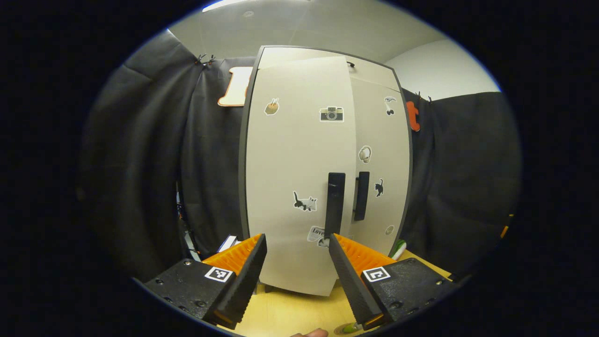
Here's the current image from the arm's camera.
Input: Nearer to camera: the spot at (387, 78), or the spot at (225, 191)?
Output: The spot at (387, 78)
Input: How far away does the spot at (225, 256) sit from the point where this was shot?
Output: 9.1 centimetres
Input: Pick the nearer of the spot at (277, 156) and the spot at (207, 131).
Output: The spot at (277, 156)
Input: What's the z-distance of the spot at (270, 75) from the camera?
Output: 32.2 centimetres
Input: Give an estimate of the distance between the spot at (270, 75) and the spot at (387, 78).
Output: 40.2 centimetres
